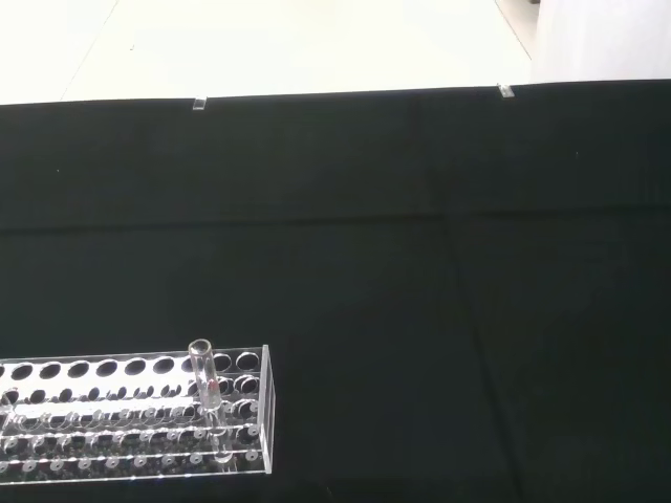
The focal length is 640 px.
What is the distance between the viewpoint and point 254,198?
83.7 centimetres

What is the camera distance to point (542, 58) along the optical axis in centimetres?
189.7

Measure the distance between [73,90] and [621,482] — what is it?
2165mm

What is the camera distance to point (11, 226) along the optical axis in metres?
0.80

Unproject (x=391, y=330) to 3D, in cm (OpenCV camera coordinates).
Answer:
(5.5, 8.1, 66.1)

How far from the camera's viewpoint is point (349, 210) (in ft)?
2.67

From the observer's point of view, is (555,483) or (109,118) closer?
(555,483)

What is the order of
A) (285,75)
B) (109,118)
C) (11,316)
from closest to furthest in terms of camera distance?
(11,316), (109,118), (285,75)

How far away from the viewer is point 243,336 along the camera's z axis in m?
0.66

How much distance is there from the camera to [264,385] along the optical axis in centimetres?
52.8

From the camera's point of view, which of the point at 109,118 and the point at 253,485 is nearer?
the point at 253,485

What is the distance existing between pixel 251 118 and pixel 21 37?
71.84 inches

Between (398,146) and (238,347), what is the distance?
42.2 cm

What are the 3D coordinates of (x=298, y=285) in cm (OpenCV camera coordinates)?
(-4.5, 3.7, 71.2)

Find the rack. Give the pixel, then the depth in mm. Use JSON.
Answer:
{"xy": [94, 420], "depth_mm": 535}

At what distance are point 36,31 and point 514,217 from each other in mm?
2248

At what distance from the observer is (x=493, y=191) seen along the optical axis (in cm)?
84.3

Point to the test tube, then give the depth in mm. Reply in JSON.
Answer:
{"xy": [204, 379], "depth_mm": 487}

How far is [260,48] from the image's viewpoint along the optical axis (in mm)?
2476
